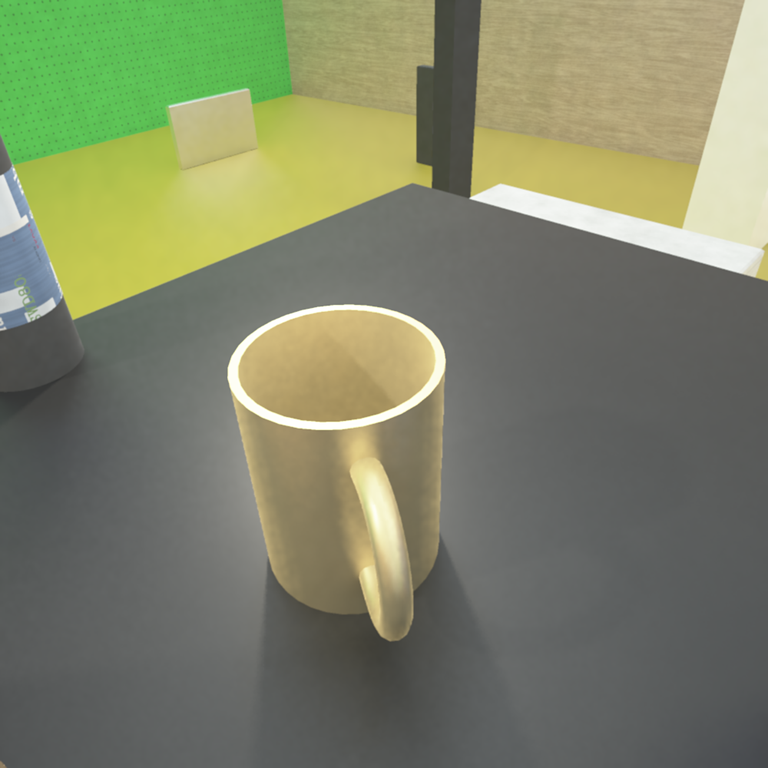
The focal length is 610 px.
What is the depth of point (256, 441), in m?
0.19
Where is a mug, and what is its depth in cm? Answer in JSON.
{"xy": [329, 458], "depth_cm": 18.4}
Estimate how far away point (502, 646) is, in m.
0.22
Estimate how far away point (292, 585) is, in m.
0.23
